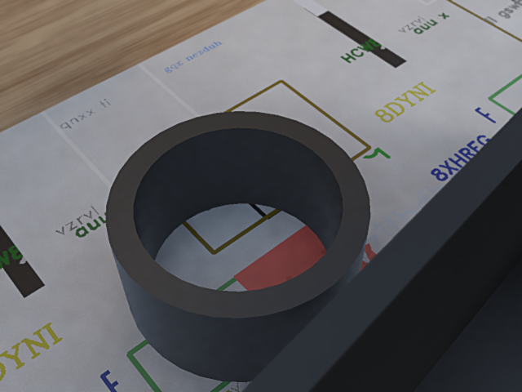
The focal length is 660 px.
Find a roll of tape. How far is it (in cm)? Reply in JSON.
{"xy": [223, 176], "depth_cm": 28.5}
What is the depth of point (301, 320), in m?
0.221
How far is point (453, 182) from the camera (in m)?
0.150
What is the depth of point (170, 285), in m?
0.217
